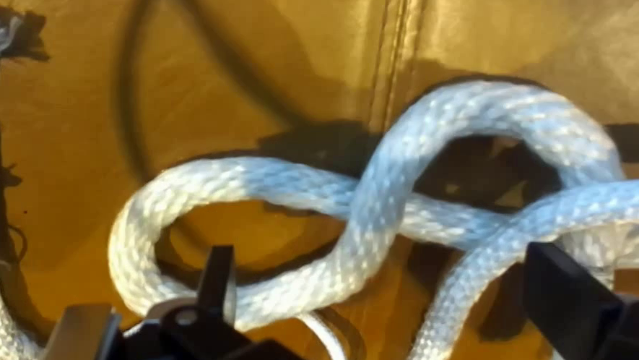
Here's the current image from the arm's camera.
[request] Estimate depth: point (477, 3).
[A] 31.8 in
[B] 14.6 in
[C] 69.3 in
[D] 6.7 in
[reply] D
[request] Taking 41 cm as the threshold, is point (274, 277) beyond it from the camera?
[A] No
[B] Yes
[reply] A
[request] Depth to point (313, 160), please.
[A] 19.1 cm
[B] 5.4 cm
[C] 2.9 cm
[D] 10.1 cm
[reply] A
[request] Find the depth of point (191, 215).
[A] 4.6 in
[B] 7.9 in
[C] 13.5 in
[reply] B
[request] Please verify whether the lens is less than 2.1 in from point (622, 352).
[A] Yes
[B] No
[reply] B
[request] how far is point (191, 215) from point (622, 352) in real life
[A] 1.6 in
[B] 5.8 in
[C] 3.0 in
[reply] B
